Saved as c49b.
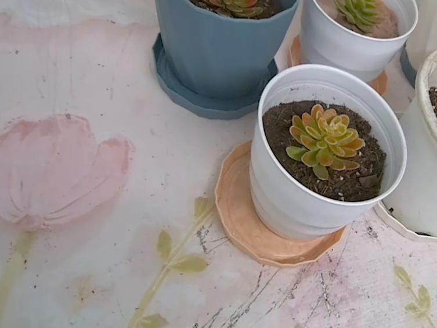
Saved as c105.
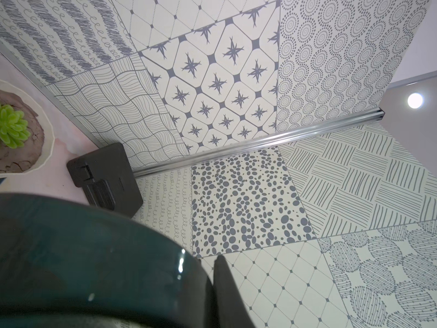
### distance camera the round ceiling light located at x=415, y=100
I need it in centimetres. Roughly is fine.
67

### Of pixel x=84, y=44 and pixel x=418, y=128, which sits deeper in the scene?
pixel x=418, y=128

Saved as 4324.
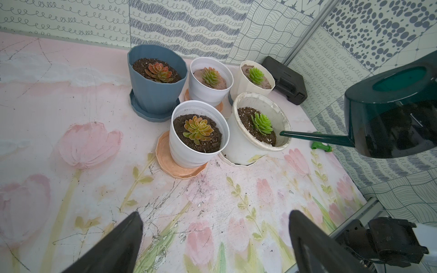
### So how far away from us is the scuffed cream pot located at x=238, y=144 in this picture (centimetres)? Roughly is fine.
37

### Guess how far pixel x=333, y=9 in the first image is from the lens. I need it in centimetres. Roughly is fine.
41

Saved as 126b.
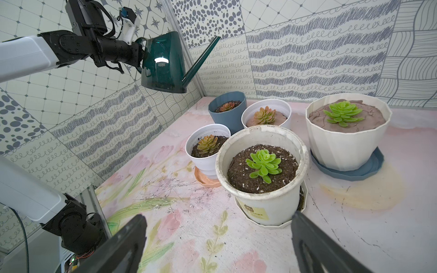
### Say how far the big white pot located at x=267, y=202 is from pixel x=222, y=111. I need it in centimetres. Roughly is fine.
35

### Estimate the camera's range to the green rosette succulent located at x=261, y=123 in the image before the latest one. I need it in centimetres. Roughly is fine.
39

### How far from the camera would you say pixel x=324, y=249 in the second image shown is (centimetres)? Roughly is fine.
48

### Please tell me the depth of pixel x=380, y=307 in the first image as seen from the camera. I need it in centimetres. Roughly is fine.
36

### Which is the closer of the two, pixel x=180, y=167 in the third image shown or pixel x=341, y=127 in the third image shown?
pixel x=180, y=167 in the third image shown

